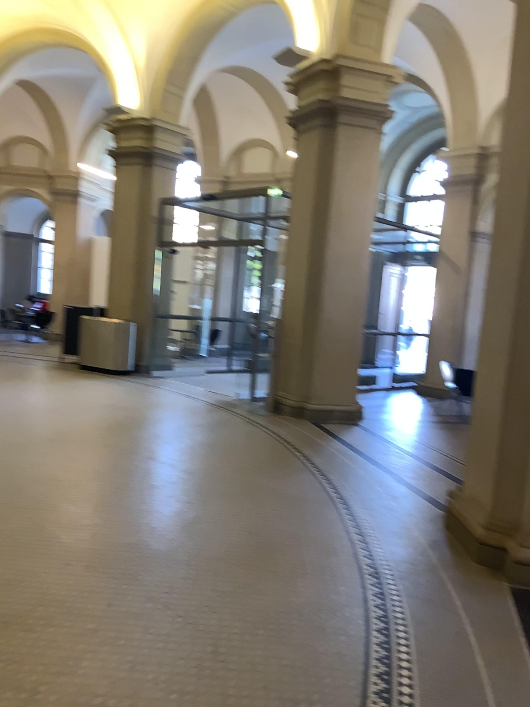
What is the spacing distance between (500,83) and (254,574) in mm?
3549

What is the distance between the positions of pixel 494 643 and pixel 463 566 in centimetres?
82

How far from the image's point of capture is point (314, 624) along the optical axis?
2.82m

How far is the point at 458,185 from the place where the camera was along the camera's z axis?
14.1ft

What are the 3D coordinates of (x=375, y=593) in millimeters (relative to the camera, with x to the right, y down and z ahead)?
(605, 1346, 3184)

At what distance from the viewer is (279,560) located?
11.4 ft

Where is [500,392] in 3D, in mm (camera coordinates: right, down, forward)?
(1454, 286, 3617)

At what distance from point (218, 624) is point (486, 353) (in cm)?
228

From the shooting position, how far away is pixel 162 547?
3535 millimetres

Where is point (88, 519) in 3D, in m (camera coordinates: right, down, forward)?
(-1.15, 1.14, 3.85)

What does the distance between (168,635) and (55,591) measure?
0.68m

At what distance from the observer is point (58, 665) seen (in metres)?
2.37

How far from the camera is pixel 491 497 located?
3.76 metres

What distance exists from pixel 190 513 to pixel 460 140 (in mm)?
3274

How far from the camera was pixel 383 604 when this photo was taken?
121 inches

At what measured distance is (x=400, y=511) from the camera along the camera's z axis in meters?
4.45

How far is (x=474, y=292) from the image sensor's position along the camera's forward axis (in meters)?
4.09
